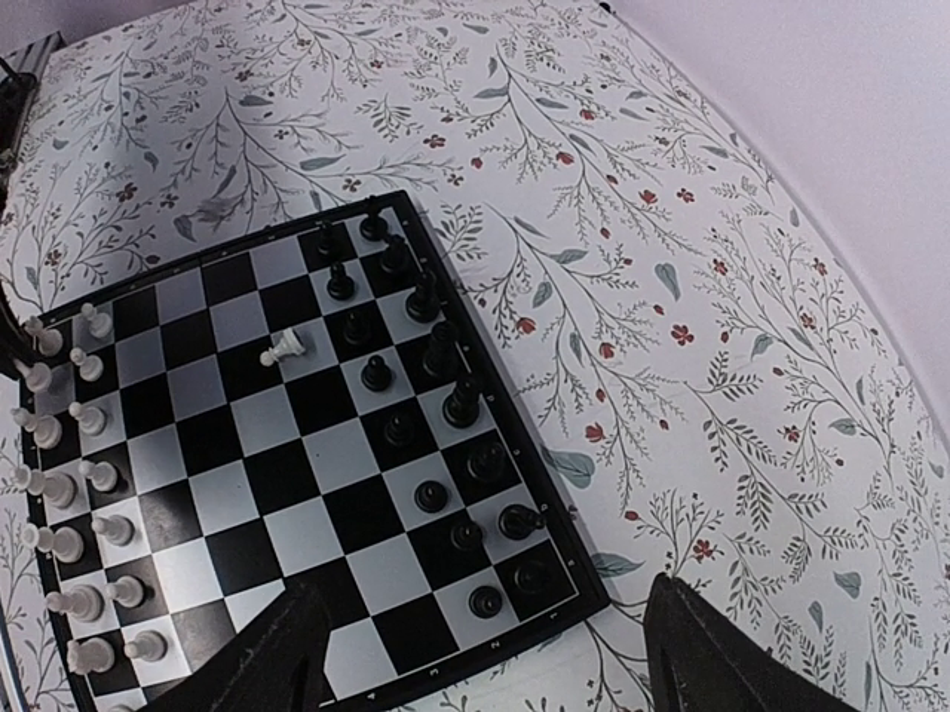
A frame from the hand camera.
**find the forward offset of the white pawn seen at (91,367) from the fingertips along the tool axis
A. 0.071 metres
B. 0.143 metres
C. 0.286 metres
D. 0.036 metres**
B. 0.143 metres

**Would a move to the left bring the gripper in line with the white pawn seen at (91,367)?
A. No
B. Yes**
B. Yes

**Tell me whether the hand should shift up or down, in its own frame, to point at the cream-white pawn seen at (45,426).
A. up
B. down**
B. down

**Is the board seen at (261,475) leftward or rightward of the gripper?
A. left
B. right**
A. left

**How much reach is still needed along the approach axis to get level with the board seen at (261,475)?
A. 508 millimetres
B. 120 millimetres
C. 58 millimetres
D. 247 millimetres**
B. 120 millimetres

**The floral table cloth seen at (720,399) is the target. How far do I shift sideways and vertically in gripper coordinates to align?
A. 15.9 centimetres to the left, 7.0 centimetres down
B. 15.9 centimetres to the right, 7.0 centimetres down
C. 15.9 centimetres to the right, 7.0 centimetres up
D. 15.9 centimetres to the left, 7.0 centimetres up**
B. 15.9 centimetres to the right, 7.0 centimetres down

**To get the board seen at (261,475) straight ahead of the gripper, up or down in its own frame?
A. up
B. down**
B. down

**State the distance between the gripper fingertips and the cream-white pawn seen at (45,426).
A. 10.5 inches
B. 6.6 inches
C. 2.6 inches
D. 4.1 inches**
A. 10.5 inches

